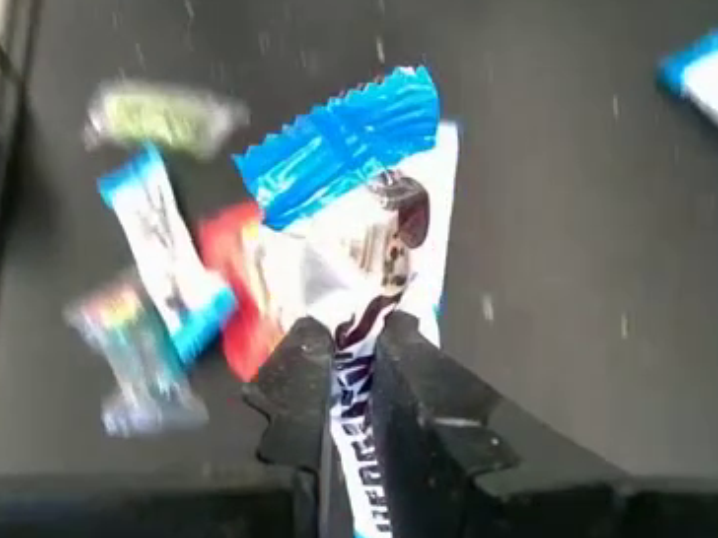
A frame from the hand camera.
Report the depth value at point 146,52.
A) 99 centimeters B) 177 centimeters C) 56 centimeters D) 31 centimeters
D

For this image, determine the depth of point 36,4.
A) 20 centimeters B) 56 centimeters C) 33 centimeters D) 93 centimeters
C

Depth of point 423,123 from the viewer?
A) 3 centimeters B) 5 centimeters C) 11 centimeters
C

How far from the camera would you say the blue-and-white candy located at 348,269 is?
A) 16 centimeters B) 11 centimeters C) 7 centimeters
B

